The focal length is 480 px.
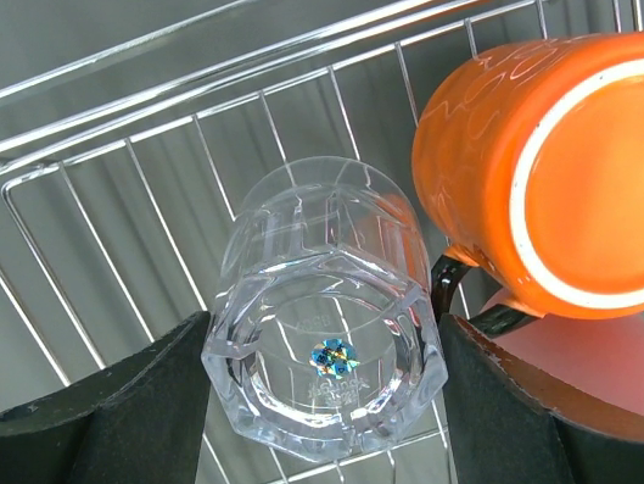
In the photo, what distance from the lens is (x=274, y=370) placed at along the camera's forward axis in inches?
5.17

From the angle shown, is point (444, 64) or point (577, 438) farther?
point (444, 64)

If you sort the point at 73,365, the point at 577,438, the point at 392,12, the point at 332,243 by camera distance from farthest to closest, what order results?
the point at 73,365
the point at 392,12
the point at 332,243
the point at 577,438

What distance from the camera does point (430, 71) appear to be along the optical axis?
0.222 metres

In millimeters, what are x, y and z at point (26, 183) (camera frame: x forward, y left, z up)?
(230, 140, 28)

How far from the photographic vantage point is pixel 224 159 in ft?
0.759

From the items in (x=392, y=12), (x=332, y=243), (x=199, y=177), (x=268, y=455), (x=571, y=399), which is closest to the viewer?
(x=571, y=399)

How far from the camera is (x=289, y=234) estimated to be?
0.436 feet

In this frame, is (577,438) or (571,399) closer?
(577,438)

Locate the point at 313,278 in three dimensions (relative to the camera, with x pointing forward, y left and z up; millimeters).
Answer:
(124, 2, -10)

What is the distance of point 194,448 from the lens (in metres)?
0.115

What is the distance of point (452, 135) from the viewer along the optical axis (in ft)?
0.520

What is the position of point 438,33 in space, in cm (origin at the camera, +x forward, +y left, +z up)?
(21.7, -5.3, 9.5)

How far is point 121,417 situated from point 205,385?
42 mm

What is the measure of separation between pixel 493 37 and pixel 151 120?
0.162m

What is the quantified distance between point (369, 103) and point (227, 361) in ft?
0.483

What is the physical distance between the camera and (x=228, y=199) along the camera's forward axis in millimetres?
237

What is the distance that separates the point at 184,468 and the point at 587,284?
0.119 m

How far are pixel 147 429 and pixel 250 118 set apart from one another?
0.168 metres

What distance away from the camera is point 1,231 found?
0.237 m

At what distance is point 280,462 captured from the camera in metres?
0.286

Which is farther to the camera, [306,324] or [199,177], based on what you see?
[199,177]

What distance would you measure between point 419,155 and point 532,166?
7.7 centimetres
